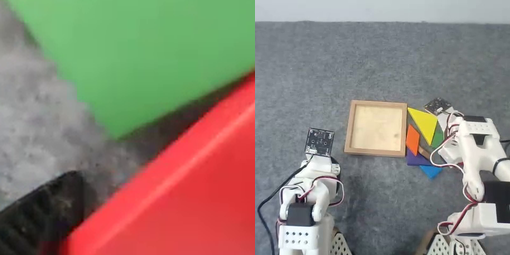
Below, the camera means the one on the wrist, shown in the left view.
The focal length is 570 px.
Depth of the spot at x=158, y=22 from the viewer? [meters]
The depth is 0.099 m.
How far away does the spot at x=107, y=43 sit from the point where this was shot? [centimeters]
Its depth is about 10.1 cm.
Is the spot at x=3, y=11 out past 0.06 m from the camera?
yes
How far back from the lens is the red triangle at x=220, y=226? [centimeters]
Its depth is about 11.7 cm.
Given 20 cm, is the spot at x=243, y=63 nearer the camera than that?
yes
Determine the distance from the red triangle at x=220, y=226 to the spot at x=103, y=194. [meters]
Just about 0.028 m.
